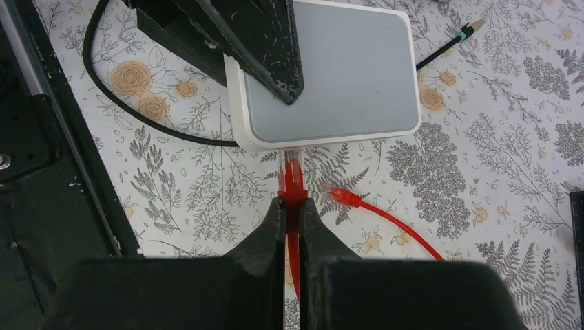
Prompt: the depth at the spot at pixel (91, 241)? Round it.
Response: Around 10 inches.

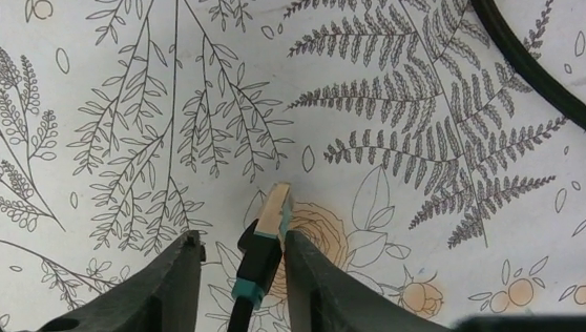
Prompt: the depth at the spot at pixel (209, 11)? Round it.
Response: Around 6 inches.

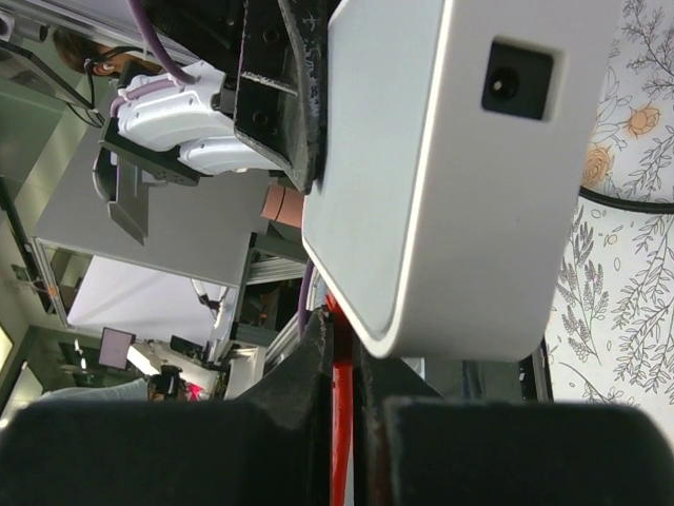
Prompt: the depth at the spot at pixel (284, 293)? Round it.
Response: Around 117 inches.

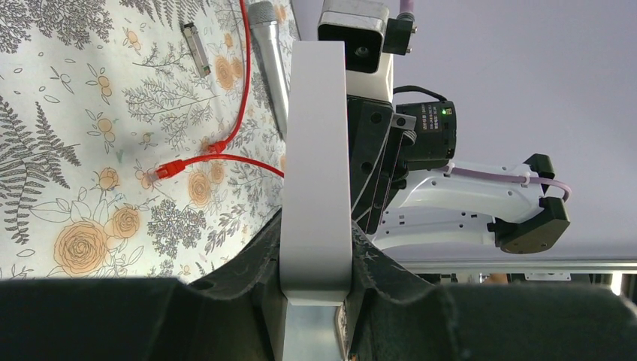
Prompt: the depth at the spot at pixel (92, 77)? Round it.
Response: Around 10 inches.

